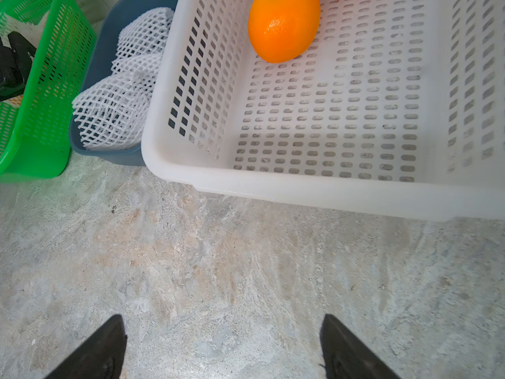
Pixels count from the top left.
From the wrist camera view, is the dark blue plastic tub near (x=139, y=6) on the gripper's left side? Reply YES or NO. YES
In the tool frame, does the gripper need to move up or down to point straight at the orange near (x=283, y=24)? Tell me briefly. Move up.
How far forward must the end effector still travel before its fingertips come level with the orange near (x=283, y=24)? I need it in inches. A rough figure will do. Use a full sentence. The orange near (x=283, y=24) lies ahead of the gripper tips, along the gripper axis, by 8in.
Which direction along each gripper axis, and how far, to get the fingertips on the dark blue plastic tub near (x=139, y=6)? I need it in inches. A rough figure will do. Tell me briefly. Shift 5in to the left, 7in up and 14in forward.
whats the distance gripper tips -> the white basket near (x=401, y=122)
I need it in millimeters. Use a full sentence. The gap between the jaw tips and the white basket near (x=401, y=122) is about 236mm.
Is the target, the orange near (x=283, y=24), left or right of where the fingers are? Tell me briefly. The orange near (x=283, y=24) is positioned to the gripper's right.
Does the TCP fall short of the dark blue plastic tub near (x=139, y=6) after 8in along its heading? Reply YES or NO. YES
